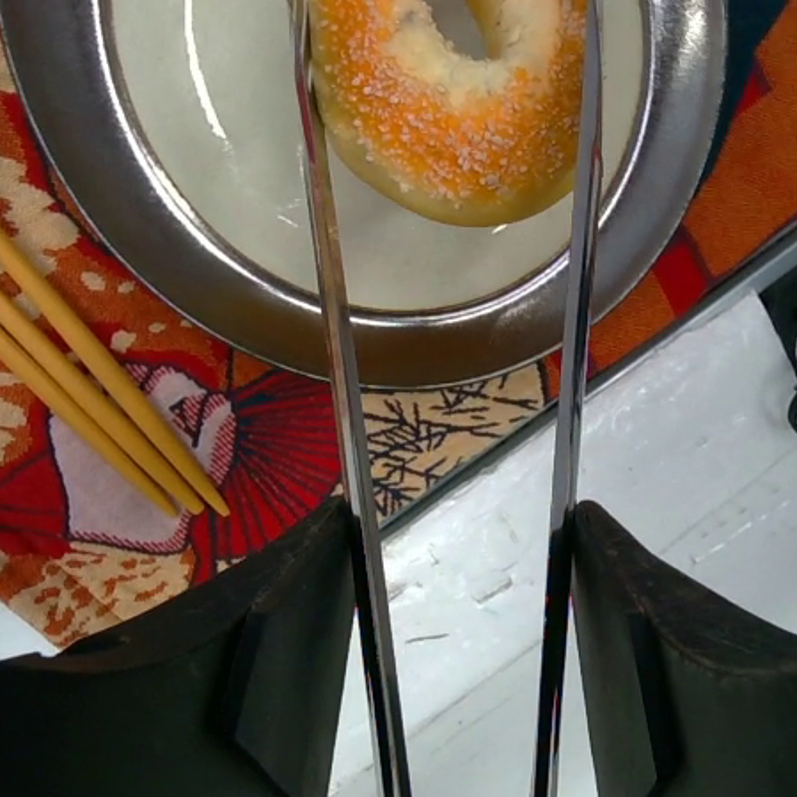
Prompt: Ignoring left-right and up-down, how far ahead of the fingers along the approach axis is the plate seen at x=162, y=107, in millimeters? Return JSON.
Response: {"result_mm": 129}

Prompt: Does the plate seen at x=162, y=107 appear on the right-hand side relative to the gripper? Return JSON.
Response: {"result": false}

